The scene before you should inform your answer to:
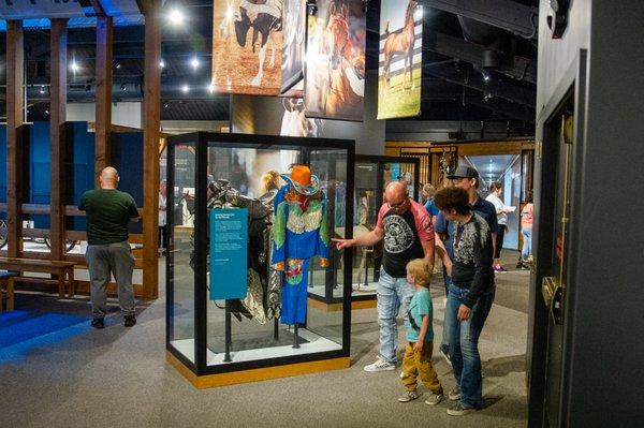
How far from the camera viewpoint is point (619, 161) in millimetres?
2051

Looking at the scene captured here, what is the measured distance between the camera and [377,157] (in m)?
8.05

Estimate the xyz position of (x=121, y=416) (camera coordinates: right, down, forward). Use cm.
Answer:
(-130, 132, 396)

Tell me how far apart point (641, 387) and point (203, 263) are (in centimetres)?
309

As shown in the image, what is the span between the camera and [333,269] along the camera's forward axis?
6.38 metres

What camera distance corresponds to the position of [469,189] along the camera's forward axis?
536 cm

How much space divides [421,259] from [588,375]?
2.56 meters

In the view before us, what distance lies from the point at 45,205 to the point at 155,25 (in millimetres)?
2819

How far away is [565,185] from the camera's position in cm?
326

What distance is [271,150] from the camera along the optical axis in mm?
5160

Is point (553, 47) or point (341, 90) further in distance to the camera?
point (341, 90)

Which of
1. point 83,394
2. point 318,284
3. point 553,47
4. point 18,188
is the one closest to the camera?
point 553,47

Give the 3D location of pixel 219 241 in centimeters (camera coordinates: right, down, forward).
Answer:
(-76, 21, 453)

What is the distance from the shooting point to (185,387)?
4566 mm

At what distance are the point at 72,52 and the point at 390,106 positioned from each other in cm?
987

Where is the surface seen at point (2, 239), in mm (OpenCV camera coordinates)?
(-5983, 483, 11422)

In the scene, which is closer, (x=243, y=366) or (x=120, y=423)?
(x=120, y=423)

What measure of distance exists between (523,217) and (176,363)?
847cm

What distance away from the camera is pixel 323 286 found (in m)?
6.69

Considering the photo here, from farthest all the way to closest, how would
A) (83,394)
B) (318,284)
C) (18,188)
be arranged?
(18,188) > (318,284) > (83,394)

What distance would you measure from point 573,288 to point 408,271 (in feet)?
7.38

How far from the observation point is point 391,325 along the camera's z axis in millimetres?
4969

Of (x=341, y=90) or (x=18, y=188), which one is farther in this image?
(x=18, y=188)
